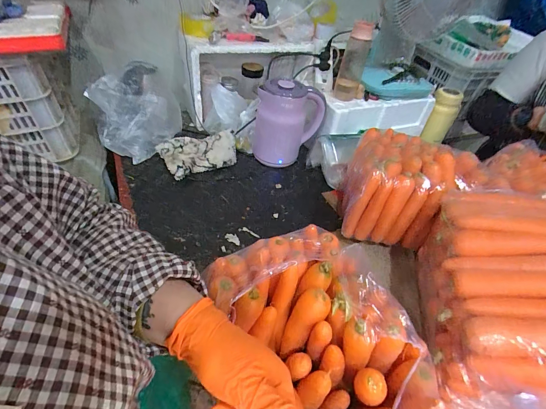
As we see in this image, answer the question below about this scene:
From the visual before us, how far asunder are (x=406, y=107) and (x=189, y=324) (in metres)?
1.012

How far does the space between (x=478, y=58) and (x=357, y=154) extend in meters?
0.703

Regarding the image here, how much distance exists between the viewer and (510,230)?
0.453m

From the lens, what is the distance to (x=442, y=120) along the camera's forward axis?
1.110m

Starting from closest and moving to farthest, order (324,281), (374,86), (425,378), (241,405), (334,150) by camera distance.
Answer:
(241,405) < (425,378) < (324,281) < (334,150) < (374,86)

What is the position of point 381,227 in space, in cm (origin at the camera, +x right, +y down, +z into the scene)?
(24.6, 5.2, 66.7)

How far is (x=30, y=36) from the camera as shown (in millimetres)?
597

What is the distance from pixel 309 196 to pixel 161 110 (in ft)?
1.690

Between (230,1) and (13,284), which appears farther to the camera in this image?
(230,1)

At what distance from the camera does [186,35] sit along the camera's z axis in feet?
3.073

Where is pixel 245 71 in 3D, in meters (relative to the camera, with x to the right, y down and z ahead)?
(-0.100, -0.475, 1.051)

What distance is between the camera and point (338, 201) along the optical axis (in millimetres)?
820

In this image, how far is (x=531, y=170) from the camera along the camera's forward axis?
0.763 metres

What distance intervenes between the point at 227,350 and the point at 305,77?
95.1 centimetres

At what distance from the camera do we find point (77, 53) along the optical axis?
0.926 m

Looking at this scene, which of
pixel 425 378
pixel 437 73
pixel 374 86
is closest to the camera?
pixel 425 378

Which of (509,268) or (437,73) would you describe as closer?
(509,268)

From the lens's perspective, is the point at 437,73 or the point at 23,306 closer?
the point at 23,306

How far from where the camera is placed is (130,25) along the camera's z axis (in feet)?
3.074

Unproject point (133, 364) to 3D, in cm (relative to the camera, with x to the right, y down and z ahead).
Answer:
(-10.1, 11.6, 21.3)

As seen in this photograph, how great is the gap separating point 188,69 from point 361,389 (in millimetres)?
992

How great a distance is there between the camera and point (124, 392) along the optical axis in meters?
0.192

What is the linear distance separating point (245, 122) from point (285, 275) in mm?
701
